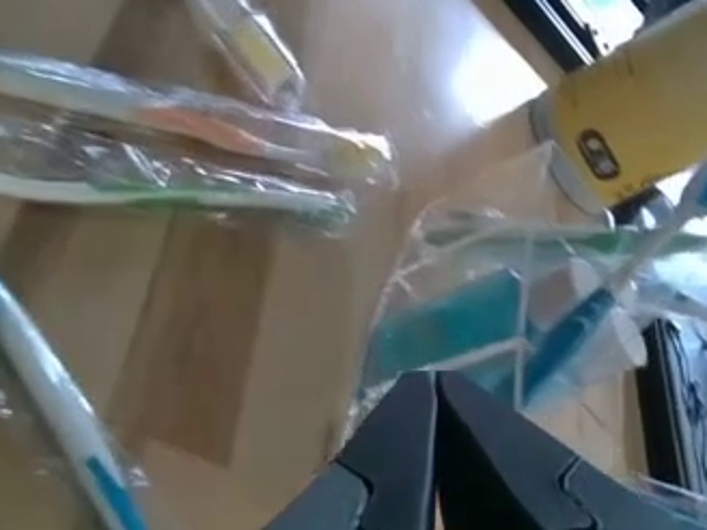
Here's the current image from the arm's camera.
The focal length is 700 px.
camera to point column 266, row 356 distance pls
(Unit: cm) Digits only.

24.8

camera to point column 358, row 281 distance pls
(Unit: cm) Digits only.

30.3

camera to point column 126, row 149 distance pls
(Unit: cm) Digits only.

23.2

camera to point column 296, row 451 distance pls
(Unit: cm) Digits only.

24.2

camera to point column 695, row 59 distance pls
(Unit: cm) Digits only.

44.6

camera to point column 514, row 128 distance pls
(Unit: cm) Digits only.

48.9

